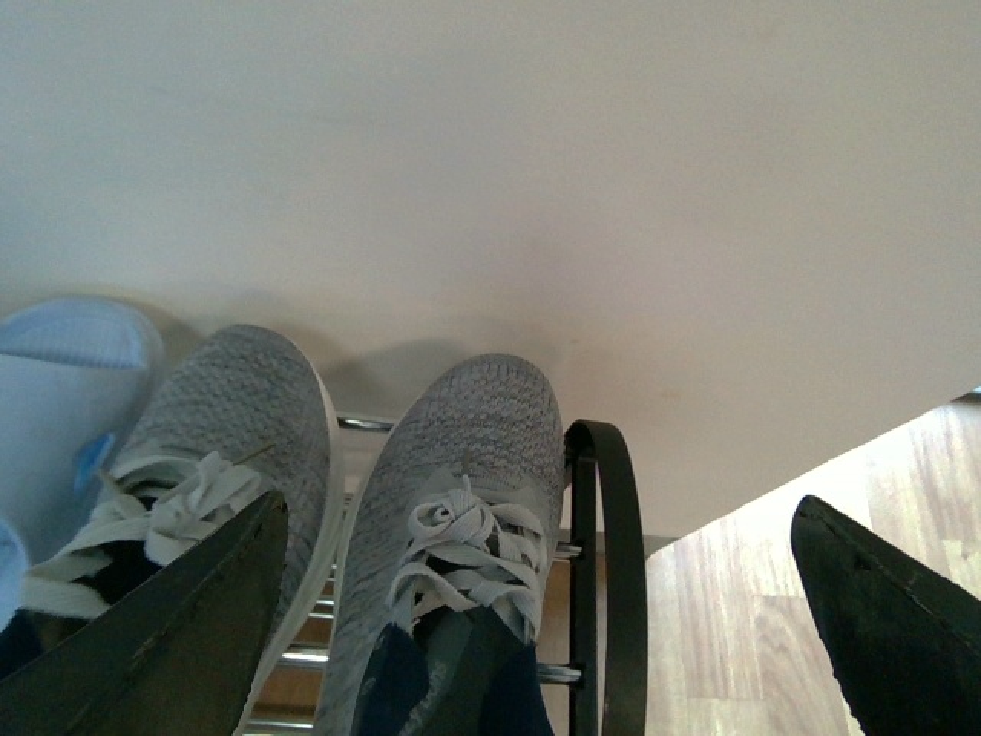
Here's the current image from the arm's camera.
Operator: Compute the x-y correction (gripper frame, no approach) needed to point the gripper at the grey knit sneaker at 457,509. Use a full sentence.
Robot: To line the gripper up with the grey knit sneaker at 457,509 in its own frame, it should move 2.0 centimetres left and 8.2 centimetres down.
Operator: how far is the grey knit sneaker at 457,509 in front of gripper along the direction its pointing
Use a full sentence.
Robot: The axial distance from the jaws to the grey knit sneaker at 457,509 is 9.0 centimetres.
